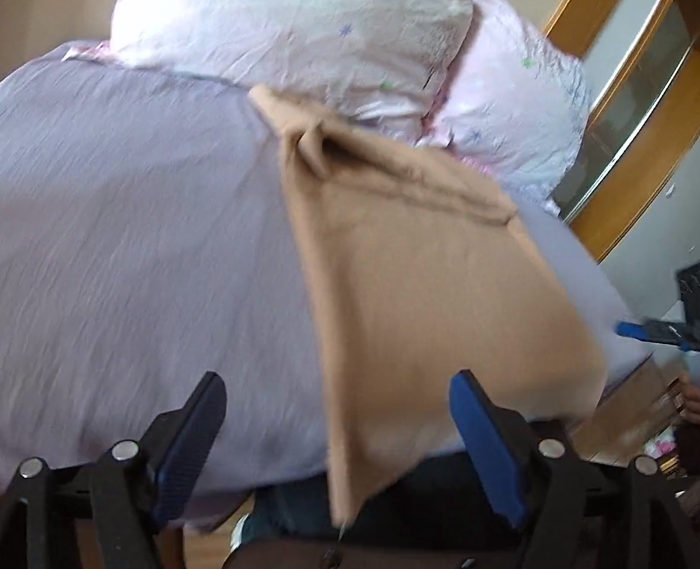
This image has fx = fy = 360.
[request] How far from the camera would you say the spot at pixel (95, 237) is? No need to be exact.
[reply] The image puts the spot at pixel (95, 237) at a depth of 17cm.
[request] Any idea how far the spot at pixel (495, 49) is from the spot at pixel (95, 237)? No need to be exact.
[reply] As the crow flies, the spot at pixel (495, 49) to the spot at pixel (95, 237) is 66cm.
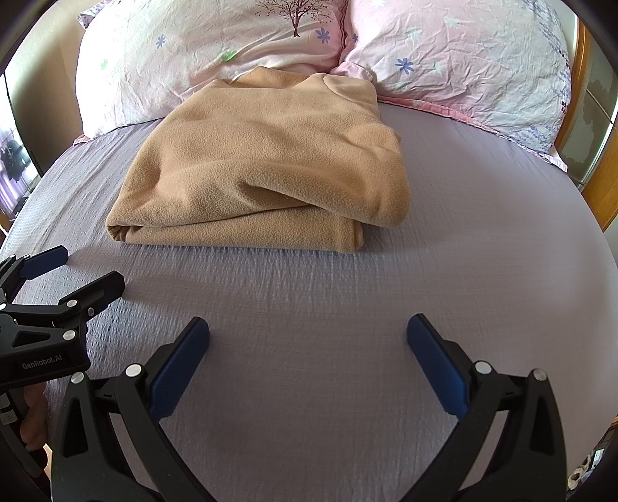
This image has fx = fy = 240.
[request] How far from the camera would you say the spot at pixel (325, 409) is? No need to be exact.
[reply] The image puts the spot at pixel (325, 409) at a depth of 9cm.
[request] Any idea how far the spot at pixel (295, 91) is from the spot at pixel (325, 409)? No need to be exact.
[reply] As the crow flies, the spot at pixel (295, 91) to the spot at pixel (325, 409) is 22cm.
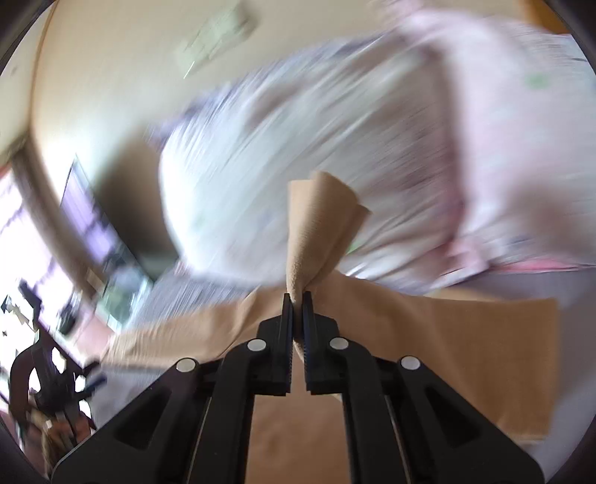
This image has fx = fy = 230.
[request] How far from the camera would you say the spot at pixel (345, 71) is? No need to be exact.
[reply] The image puts the spot at pixel (345, 71) at a depth of 19cm.
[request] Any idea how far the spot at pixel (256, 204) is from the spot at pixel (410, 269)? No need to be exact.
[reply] As the crow flies, the spot at pixel (256, 204) to the spot at pixel (410, 269) is 21cm.
